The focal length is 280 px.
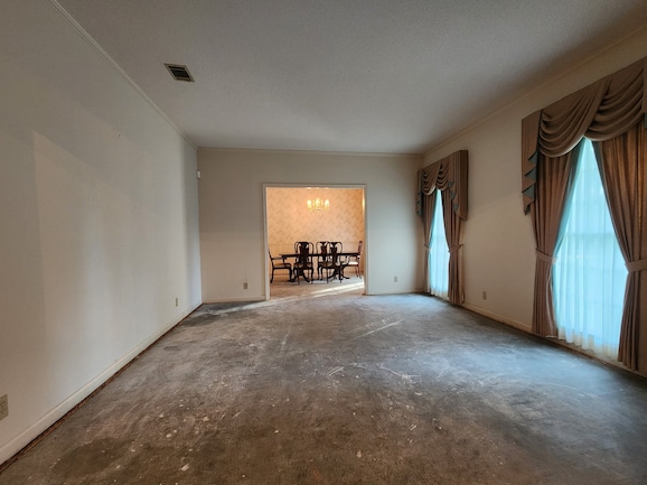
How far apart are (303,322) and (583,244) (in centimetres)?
302

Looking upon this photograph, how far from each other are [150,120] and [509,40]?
347 cm

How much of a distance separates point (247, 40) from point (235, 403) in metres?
2.62

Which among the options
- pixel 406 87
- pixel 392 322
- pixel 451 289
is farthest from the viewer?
pixel 451 289

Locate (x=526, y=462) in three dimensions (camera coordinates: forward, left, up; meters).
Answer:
(1.28, -0.98, -1.06)

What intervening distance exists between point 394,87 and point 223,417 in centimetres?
317

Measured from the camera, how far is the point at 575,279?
2.47 meters

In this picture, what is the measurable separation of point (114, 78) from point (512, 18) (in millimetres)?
3136

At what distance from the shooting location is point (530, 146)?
112 inches

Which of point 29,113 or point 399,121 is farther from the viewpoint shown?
point 399,121

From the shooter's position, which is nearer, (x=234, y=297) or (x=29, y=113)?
(x=29, y=113)

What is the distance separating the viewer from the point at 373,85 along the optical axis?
283 cm

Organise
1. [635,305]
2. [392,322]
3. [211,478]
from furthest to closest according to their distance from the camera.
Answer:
[392,322] → [635,305] → [211,478]

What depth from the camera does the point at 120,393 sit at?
6.64 feet

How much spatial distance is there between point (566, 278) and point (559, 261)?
0.18m

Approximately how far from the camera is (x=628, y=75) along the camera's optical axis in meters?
2.01

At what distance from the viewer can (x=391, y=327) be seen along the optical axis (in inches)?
131

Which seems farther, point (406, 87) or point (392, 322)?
point (392, 322)

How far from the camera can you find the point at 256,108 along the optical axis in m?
3.33

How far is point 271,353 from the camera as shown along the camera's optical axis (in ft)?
8.69

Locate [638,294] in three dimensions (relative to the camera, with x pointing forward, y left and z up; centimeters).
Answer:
(195, -229, -38)

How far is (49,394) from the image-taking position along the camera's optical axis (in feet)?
5.55

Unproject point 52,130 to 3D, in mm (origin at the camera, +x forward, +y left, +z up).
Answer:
(1806, 1655, 680)
